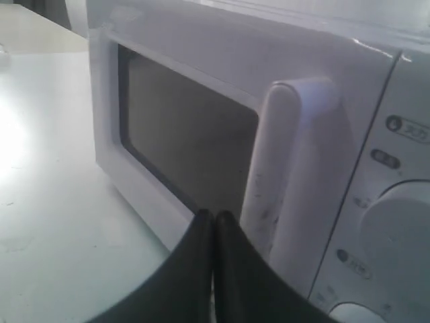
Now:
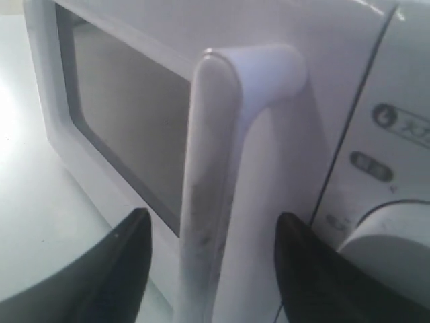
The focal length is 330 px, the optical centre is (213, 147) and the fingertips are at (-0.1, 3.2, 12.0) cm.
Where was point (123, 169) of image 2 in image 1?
[168, 183]
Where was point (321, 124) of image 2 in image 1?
[350, 131]
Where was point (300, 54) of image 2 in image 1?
[334, 83]
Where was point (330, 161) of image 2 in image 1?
[357, 156]
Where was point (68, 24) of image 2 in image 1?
[126, 59]
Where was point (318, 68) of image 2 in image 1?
[347, 93]
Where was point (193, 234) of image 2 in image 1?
[255, 211]
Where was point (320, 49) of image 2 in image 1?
[349, 80]
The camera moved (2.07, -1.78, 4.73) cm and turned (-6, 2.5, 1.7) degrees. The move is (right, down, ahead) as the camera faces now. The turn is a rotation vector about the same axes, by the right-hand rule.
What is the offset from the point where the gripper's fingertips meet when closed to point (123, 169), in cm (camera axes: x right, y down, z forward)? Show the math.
Match in image 1: (168, 183)
Lens distortion: small
Corrected for the turn = (168, 183) rotated by (6, -2.5, -1.7) degrees = (154, 150)
Shift in x = 154 - 123 = 31 px
Pixels from centre = 154 - 213 = -59 px
Depth = (focal length × move right - pixels from centre × move ahead) / shift = (330 × 2.07 - (-59) × 4.73) / 31 = (683.1 - (-279.07)) / 31 = 962.17 / 31 = 31.0 cm
Right of the camera = (x - centre x) × depth / focal length = (123 - 213) × 31.0 / 330 = -8.5 cm
Down from the camera = (y - centre y) × depth / focal length = (169 - 147) × 31.0 / 330 = 2.1 cm
Offset = (right, down, depth) - fingertips = (-8.5, 2.1, 31.0) - (-0.1, 3.2, 12.0) = (-8.4, -1.1, 19.0) cm
Would the fingertips close on that exact spot? no
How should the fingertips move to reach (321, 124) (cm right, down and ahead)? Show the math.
Match in image 1: (350, 131)
Lens distortion: small
Corrected for the turn = (350, 131) rotated by (6, -2.5, -1.7) degrees = (334, 93)
Shift in y = 93 - 124 = -31 px
Pixels from centre = 93 - 147 = -54 px
Depth = (focal length × move down - pixels from centre × move ahead) / shift = (330 × (-1.78) - (-54) × 4.73) / (-31) = (-587.4 - (-255.42)) / (-31) = -331.98 / (-31) = 10.7 cm
Right of the camera = (x - centre x) × depth / focal length = (321 - 213) × 10.7 / 330 = 3.5 cm
Down from the camera = (y - centre y) × depth / focal length = (124 - 147) × 10.7 / 330 = -0.7 cm
Offset = (right, down, depth) - fingertips = (3.5, -0.7, 10.7) - (-0.1, 3.2, 12.0) = (3.6, -3.9, -1.3) cm
Would the fingertips close on that exact spot? no
